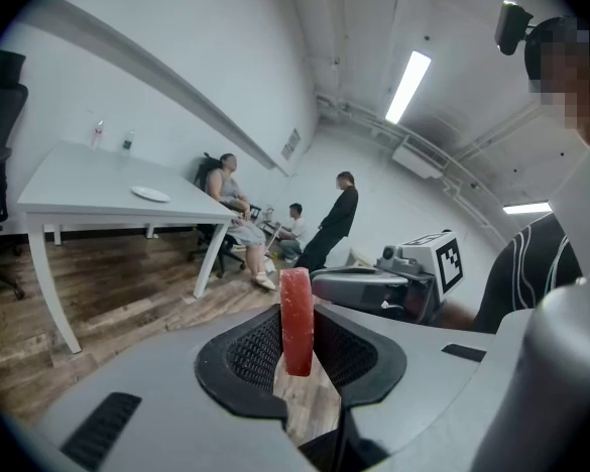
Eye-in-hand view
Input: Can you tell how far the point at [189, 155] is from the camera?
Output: 1.27m
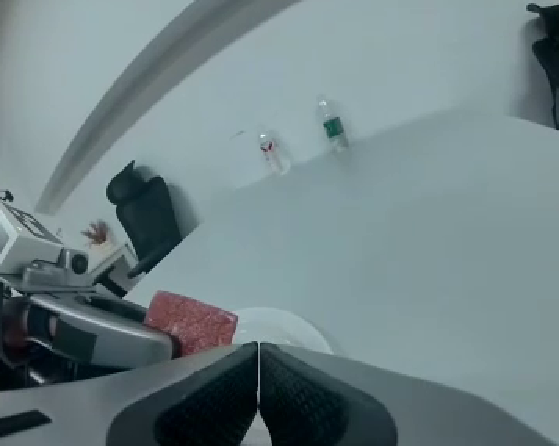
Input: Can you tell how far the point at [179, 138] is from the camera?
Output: 1.05m
